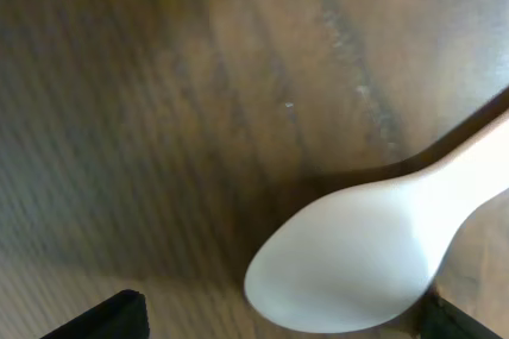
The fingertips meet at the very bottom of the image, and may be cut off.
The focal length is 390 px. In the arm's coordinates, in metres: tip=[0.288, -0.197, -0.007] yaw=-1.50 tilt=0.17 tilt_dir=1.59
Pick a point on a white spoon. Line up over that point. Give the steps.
White spoon: at (341, 269)
Where the gripper would land: (285, 307)
Error right in the image ≈ 0.014 m
Error up in the image ≈ 0.014 m
Image right, in the arm's axes = (cos(yaw), sin(yaw)) = (cos(-1.50), sin(-1.50)) = (0.071, -0.997)
Image up, in the arm's axes = (-sin(yaw), cos(yaw)) = (0.997, 0.071)
Move = error right × image right + error up × image up = 0.014 × (0.071, -0.997) + 0.014 × (0.997, 0.071) = (0.015, -0.013) m
Goal = tip + move = (0.288, -0.197) + (0.015, -0.013) = (0.303, -0.210) m
Length of the move = √(0.015² + (-0.013)²) = 0.01985 m
Already lined up (within 0.02 m)? 0.01985 < 0.02, so yes
